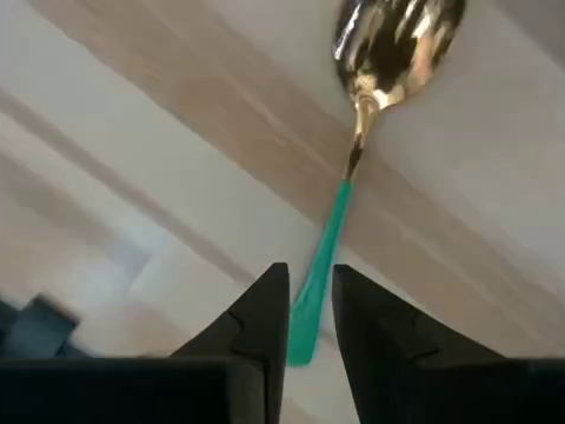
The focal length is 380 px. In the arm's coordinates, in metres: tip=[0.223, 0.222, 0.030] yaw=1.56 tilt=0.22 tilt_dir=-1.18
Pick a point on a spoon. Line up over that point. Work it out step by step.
Spoon: at (356, 153)
Going straight down, the gripper lands at: (324, 216)
Gap right in the picture ~ 0.010 m
Gap up in the picture ~ 0.025 m
Picture right, in the arm's axes = (cos(yaw), sin(yaw)) = (cos(1.56), sin(1.56)) = (0.011, 1.000)
Picture up, in the arm's axes = (-sin(yaw), cos(yaw)) = (-1.000, 0.011)
Move = gap right * picture right + gap up * picture up = 0.010 * (0.011, 1.000) + 0.025 * (-1.000, 0.011) = (-0.025, 0.010) m
Goal = tip + move = (0.223, 0.222) + (-0.025, 0.010) = (0.198, 0.232) m
Length of the move = sqrt((-0.025)**2 + 0.010**2) = 0.027 m
Lined up before the move (within 0.02 m)? 0.027 >= 0.02, so no
